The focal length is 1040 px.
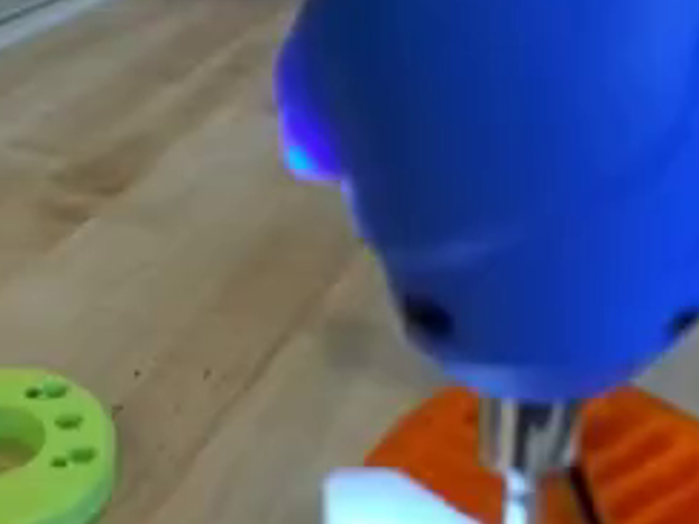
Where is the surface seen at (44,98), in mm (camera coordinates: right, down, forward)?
(-198, -106, 674)

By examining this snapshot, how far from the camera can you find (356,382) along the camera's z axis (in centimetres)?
46.0

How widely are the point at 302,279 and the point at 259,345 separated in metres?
0.060

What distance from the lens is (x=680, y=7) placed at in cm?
7.9

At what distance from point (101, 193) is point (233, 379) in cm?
17.6

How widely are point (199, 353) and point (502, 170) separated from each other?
393mm

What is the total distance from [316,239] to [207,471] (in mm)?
184

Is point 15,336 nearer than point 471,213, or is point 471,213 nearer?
point 471,213

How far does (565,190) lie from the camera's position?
8.6cm

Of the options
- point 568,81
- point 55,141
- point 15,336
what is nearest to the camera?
point 568,81

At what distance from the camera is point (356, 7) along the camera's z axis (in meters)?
0.084

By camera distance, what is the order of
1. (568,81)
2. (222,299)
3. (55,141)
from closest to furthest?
(568,81)
(222,299)
(55,141)

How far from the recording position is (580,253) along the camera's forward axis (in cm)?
8.9

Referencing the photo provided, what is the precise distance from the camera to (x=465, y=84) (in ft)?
0.270

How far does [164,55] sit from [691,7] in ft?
2.295

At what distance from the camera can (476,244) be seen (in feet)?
0.295

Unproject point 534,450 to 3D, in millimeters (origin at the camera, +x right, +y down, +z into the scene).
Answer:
(24, 24, 135)

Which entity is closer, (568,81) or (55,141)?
(568,81)

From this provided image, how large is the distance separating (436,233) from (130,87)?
2.087 feet

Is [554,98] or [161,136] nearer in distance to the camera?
[554,98]

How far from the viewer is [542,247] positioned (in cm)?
8.9

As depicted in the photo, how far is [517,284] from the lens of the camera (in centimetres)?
9.2

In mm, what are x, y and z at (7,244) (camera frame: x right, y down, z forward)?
(-176, -9, 527)
